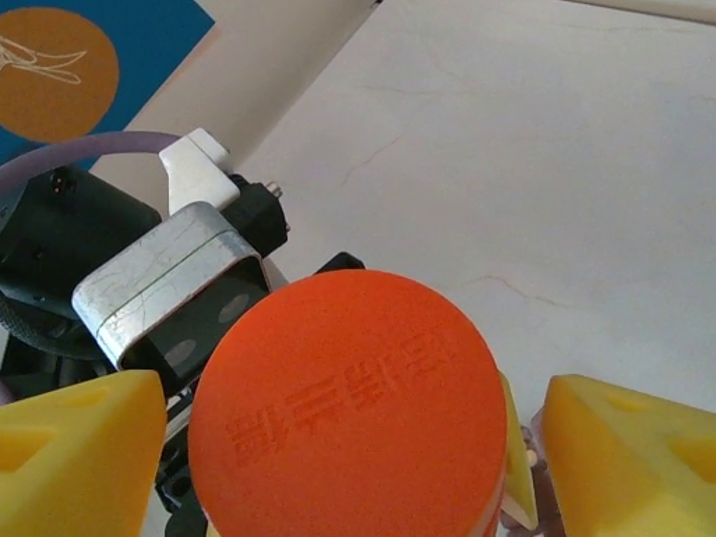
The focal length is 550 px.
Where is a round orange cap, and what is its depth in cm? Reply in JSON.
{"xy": [349, 419], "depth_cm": 8.1}
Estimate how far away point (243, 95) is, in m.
0.798
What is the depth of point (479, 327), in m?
0.452
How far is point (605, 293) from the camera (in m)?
0.411
